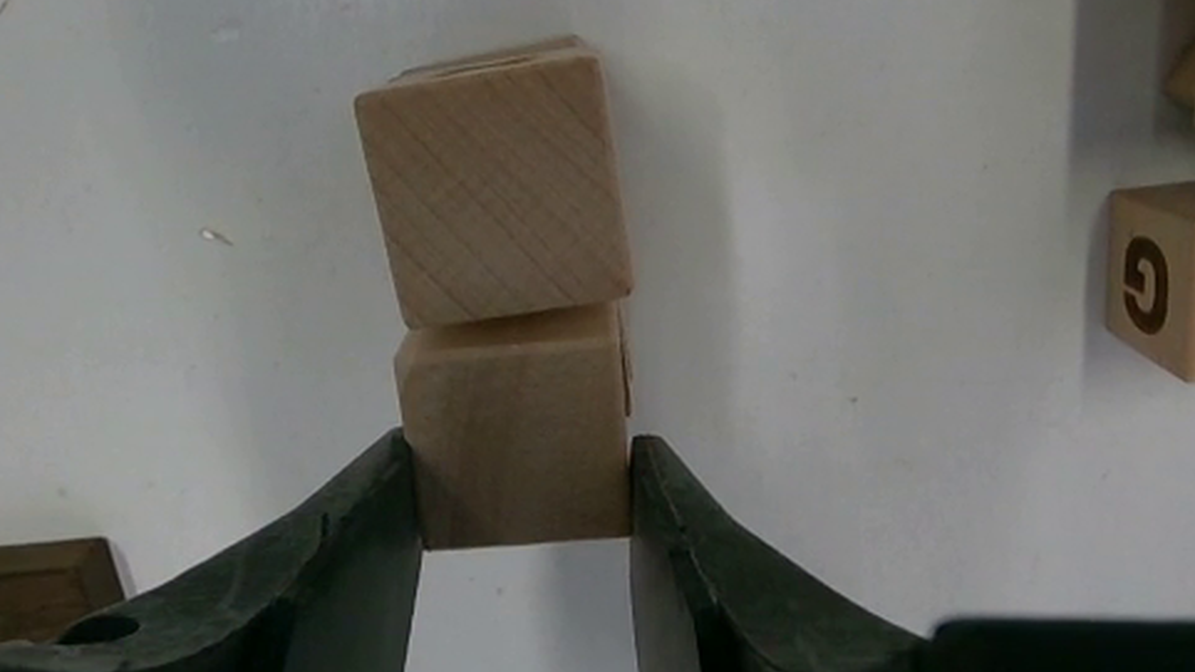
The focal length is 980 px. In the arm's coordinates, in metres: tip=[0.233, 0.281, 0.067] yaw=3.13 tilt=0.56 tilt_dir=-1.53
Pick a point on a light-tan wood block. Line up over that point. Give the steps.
Light-tan wood block: pixel (516, 427)
Spot straight below the gripper: (525, 452)
Error right in the picture ≈ 0.001 m
Error up in the picture ≈ 0.011 m
Picture right, in the arm's axes = (cos(yaw), sin(yaw)) = (cos(3.13), sin(3.13)) = (-1.000, 0.012)
Picture up, in the arm's axes = (-sin(yaw), cos(yaw)) = (-0.012, -1.000)
Move = error right × picture right + error up × picture up = 0.001 × (-1.000, 0.012) + 0.011 × (-0.012, -1.000) = (-0.001, -0.011) m
New position = tip + move = (0.233, 0.281) + (-0.001, -0.011) = (0.232, 0.270) m
Distance to move = √((-0.001)² + (-0.011)²) = 0.011 m
Lined up before moving (within 0.02 m)? 0.011 < 0.02, so yes
